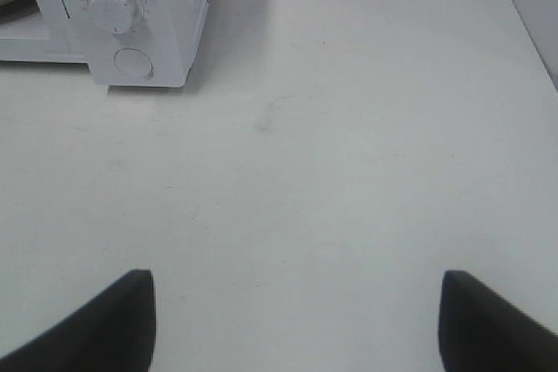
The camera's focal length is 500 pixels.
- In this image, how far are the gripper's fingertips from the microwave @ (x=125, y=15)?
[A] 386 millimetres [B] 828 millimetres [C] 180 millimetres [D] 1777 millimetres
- [A]
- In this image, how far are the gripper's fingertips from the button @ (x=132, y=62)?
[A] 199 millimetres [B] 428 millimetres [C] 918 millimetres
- [B]
